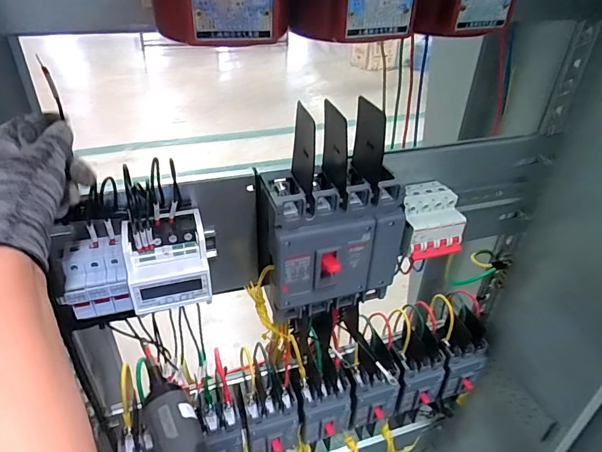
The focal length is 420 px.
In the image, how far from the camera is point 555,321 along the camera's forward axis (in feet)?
2.148

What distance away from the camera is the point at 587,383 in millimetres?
642

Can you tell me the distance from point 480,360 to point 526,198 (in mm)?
283

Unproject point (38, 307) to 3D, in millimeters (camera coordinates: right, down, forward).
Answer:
(-168, 52, 265)

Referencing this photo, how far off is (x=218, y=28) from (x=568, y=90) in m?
0.466

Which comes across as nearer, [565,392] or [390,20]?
[390,20]

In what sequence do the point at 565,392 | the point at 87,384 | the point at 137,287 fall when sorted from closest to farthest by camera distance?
the point at 137,287 < the point at 87,384 < the point at 565,392

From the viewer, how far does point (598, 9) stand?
0.457 meters

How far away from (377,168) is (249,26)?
20.5 cm

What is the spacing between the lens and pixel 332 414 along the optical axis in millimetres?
637

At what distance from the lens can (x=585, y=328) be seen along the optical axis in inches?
24.24

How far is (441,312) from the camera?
2.414 ft

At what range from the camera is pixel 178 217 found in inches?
16.65

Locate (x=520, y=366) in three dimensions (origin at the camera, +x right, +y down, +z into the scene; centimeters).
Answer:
(37.3, 23.8, 72.0)

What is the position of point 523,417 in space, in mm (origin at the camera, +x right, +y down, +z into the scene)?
(381, 326, 726)

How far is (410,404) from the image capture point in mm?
690

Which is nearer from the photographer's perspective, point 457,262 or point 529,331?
point 529,331

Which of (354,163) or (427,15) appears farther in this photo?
(354,163)

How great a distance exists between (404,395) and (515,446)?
27.5 centimetres

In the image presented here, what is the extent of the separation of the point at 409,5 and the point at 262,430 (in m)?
0.554

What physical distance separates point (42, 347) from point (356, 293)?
33.4 centimetres

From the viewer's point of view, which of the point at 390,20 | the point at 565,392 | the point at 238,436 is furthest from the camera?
the point at 565,392

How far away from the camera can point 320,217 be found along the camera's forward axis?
0.416 metres
